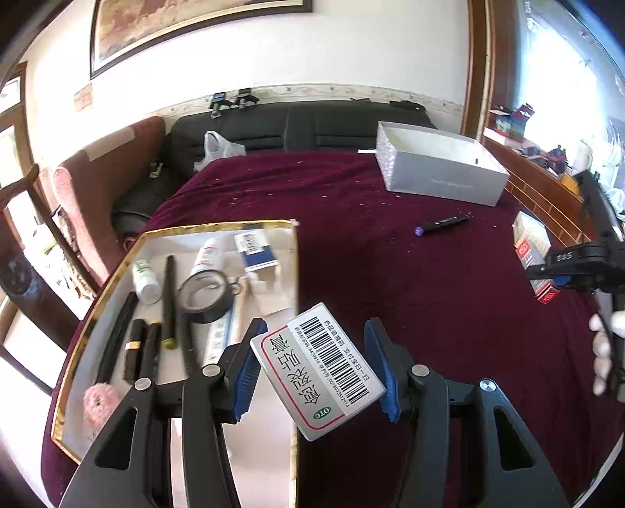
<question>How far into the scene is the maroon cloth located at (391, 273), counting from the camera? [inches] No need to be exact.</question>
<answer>Its depth is about 11 inches.</answer>
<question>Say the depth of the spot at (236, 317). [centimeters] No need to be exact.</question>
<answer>Looks like 21 centimeters.</answer>
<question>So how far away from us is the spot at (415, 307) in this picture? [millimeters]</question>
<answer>Looks like 248 millimeters.</answer>
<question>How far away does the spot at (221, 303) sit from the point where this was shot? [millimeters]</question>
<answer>The depth is 212 millimeters.</answer>
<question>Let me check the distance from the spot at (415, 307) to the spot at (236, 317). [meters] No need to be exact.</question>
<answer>~0.19 meters</answer>
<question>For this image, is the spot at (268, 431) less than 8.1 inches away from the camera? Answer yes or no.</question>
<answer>yes</answer>
